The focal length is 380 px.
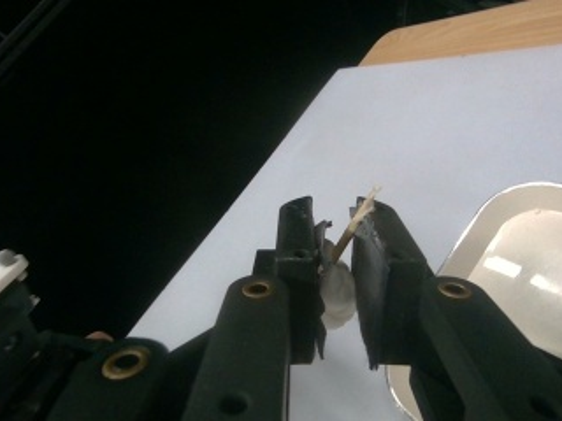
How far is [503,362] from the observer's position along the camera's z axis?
5.3 centimetres

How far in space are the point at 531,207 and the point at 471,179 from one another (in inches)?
2.12

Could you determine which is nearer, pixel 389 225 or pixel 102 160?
pixel 389 225

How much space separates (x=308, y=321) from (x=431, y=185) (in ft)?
0.795

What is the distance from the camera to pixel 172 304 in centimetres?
45.3

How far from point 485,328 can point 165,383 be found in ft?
0.167

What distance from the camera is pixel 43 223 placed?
96.9 cm

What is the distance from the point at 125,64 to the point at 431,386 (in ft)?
3.338

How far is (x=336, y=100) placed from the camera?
1.584ft

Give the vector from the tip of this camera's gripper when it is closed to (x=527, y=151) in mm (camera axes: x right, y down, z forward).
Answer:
(156, -47, 141)

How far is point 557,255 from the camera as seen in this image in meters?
0.200

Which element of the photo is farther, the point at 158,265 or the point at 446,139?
the point at 158,265

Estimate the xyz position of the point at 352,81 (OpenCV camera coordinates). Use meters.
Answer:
(0.092, -0.166, 0.486)

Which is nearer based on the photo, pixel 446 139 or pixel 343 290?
pixel 343 290

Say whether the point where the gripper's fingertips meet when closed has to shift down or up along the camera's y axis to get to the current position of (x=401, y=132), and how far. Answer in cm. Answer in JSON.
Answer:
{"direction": "up", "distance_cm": 8.1}

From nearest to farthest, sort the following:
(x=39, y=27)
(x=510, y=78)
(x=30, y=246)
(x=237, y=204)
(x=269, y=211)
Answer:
1. (x=510, y=78)
2. (x=269, y=211)
3. (x=237, y=204)
4. (x=39, y=27)
5. (x=30, y=246)

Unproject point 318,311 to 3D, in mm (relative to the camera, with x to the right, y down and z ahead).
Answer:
(9, 22, 85)

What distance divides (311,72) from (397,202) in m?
0.810

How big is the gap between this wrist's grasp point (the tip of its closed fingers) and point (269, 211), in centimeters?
32.1

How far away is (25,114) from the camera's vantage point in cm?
91.3

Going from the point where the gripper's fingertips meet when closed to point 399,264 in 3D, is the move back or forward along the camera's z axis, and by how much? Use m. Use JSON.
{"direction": "back", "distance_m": 0.036}

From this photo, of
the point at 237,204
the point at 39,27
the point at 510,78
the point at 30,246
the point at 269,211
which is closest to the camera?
the point at 510,78

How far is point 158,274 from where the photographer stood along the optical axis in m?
1.067

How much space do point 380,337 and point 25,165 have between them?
3.511 feet

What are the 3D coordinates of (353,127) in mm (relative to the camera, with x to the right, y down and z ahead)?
(81, -92, 418)

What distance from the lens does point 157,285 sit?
3.526ft

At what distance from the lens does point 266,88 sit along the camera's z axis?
100.3cm
